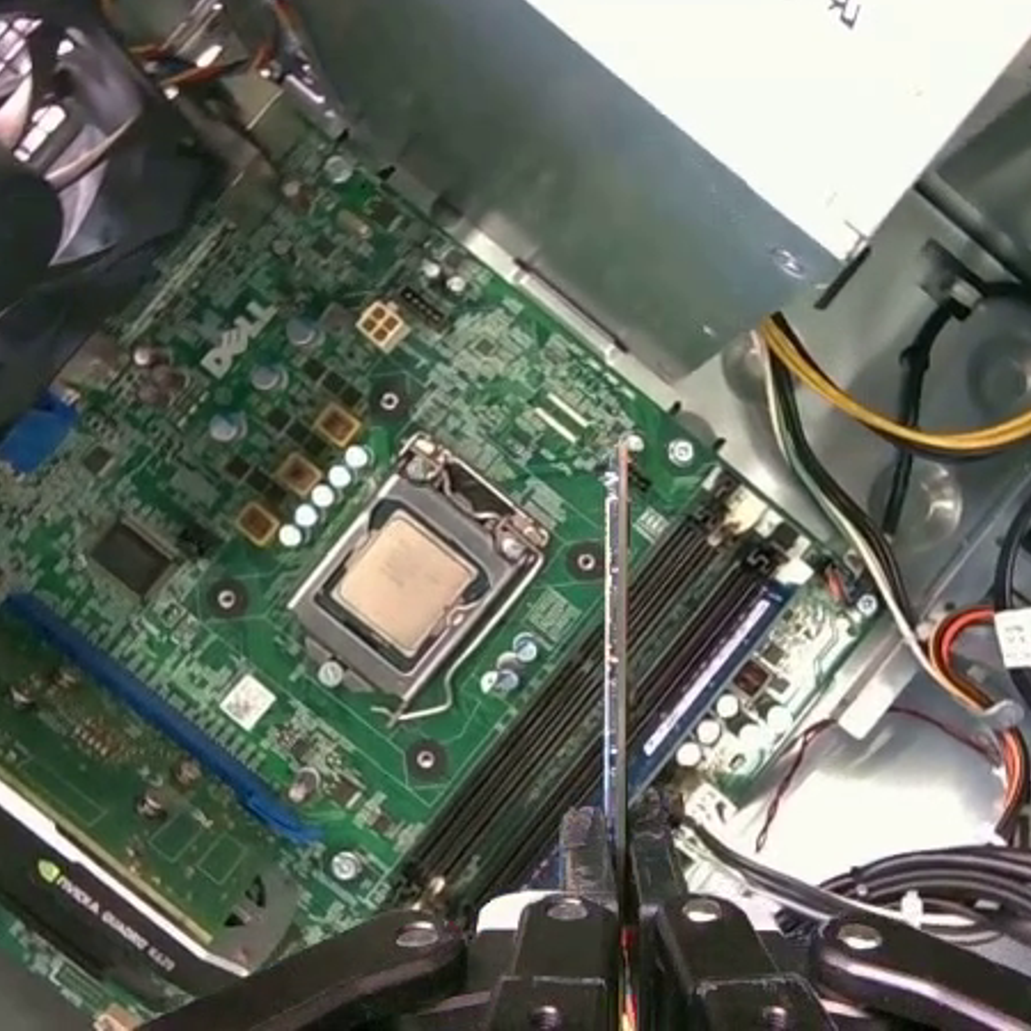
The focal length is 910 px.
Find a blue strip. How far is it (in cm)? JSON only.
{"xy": [26, 608], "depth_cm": 25.2}
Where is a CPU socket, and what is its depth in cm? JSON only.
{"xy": [438, 555], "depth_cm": 26.1}
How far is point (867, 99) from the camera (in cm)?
13.1
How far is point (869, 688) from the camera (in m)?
0.279
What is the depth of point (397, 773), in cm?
26.7
